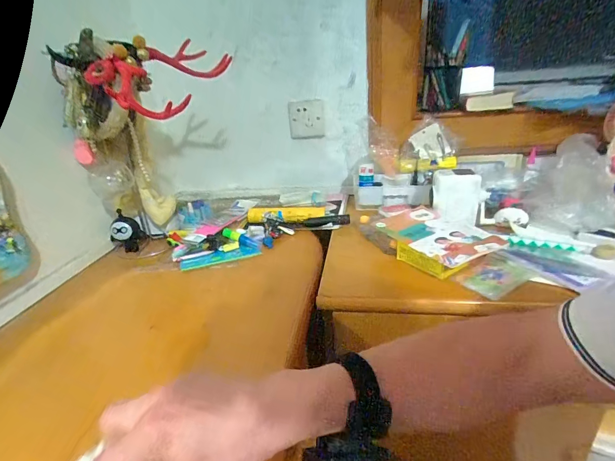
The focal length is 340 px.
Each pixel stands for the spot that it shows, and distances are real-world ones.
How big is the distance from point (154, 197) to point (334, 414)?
0.646 metres

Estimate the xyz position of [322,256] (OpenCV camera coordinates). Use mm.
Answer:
(30, 52, 692)

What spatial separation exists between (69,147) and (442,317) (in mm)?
734

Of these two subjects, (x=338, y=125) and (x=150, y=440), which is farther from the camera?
(x=338, y=125)

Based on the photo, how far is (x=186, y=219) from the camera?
76.5cm

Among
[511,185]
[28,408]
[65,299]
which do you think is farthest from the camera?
[511,185]

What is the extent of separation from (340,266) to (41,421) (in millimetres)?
453

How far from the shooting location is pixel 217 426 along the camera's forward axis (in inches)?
9.06

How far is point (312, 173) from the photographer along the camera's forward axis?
3.338 feet

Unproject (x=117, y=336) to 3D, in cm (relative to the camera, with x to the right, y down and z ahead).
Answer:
(-27.6, 15.4, 49.5)

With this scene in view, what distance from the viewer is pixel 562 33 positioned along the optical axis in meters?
0.927

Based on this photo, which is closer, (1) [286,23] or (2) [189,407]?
(2) [189,407]

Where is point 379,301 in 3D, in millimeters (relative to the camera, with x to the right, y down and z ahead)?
(107, 107, 509)

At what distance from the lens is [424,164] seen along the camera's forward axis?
0.756m

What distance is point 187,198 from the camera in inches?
30.26

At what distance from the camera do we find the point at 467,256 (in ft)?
1.609

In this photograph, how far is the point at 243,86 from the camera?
1012mm

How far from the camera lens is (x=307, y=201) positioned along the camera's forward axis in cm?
81.9

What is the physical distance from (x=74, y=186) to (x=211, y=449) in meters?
0.670

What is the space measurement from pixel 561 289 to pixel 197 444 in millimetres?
499

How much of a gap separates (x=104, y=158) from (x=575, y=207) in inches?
33.19

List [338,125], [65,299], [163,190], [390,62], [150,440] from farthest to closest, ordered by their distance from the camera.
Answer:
1. [163,190]
2. [338,125]
3. [390,62]
4. [65,299]
5. [150,440]

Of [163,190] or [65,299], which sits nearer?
[65,299]
